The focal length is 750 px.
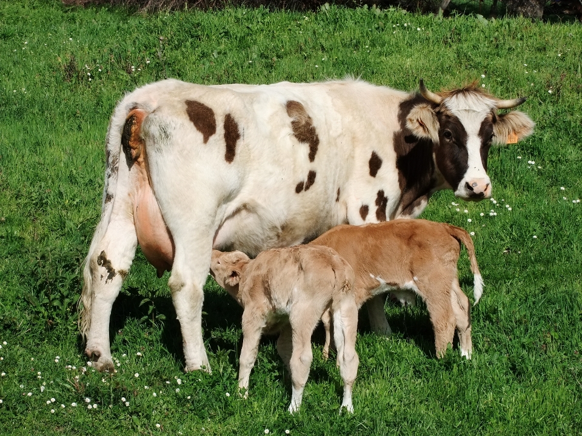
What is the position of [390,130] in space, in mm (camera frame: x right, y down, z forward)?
(1093, -966, 8266)

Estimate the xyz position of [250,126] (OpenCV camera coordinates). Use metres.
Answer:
(-0.38, -0.84, 6.88)

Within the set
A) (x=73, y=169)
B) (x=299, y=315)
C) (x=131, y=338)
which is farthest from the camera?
(x=73, y=169)

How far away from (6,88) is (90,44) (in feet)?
6.79

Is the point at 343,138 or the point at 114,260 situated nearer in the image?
the point at 114,260

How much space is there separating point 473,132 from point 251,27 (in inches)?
321

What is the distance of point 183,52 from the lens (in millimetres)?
14320

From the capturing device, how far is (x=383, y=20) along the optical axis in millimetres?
15336

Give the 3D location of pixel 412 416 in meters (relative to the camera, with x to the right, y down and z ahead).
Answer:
(0.95, 1.55, 5.83)

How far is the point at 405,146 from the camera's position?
8.28 meters

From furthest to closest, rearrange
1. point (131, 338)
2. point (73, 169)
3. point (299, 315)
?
point (73, 169), point (131, 338), point (299, 315)

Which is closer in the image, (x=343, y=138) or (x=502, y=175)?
(x=343, y=138)

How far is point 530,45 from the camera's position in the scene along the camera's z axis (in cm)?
1469

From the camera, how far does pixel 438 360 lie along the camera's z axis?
22.0 ft

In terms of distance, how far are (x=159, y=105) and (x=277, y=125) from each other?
46.6 inches

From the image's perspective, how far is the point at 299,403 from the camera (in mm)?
5961

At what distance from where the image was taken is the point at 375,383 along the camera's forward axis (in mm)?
6406

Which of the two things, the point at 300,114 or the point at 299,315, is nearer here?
the point at 299,315

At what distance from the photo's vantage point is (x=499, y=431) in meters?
5.76

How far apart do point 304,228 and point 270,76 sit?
668cm

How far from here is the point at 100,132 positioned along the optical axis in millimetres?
12148

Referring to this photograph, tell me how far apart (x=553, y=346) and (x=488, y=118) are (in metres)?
2.47

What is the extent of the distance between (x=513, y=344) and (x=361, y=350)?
4.69 ft
